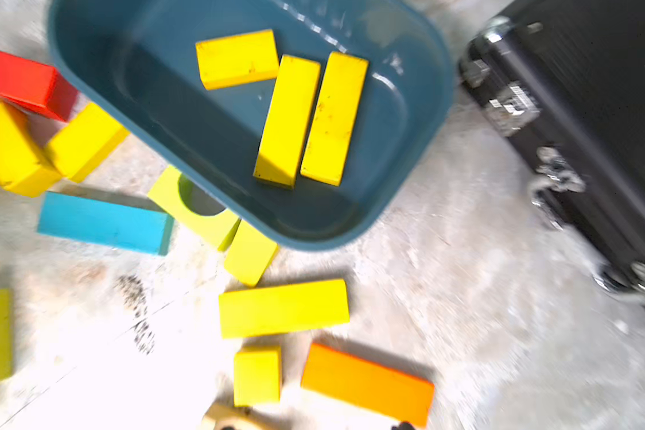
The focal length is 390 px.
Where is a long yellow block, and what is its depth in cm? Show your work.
Pixel: (345, 73)
Edges: (319, 181), (349, 55)
Size in the image = sqrt((349 - 319)^2 + (181 - 55)^2) = 130 px
True size ≈ 9.2 cm
Distance = focal length * true size / size in the image = 390 * 9.2 / 130 = 27.6 cm
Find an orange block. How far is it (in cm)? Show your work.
Pixel: (379, 389)
Edges: (306, 364), (430, 406)
Size in the image = sqrt((430 - 306)^2 + (406 - 364)^2) = 131 px
True size ≈ 9.0 cm
Distance = focal length * true size / size in the image = 390 * 9.0 / 131 = 26.8 cm
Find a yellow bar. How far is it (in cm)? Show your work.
Pixel: (306, 305)
Edges: (220, 316), (347, 301)
Size in the image = sqrt((347 - 220)^2 + (316 - 301)^2) = 128 px
True size ≈ 8.9 cm
Distance = focal length * true size / size in the image = 390 * 8.9 / 128 = 27.1 cm
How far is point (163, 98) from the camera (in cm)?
29.3
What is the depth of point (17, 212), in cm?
28.3
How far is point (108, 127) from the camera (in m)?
0.279
